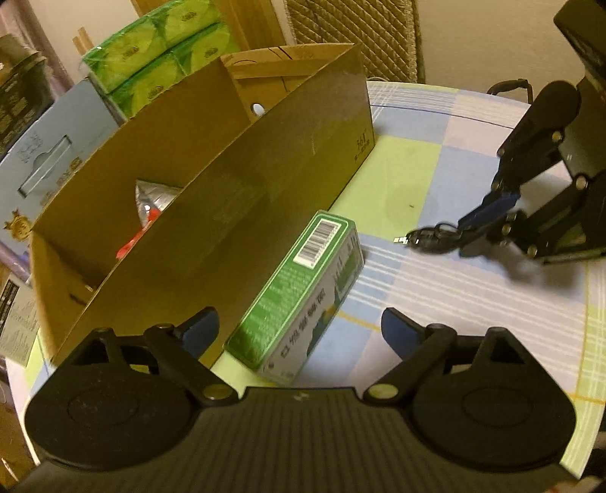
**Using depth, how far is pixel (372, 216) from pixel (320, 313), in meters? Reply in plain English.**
The 3D distance between pixel (372, 216) and pixel (320, 313) comes to 0.112 meters.

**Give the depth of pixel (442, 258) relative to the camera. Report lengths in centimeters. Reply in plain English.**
The distance from the camera to pixel (442, 258) is 20.7 centimeters.

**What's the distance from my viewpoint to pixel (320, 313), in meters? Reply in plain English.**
Pixel (320, 313) has a depth from the camera of 0.184 meters.

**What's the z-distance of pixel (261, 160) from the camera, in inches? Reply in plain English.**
The distance from the camera to pixel (261, 160) is 6.8 inches.

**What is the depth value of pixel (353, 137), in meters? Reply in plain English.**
From the viewpoint of this photo, pixel (353, 137) is 0.261 meters away.

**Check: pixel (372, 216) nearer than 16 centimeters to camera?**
No

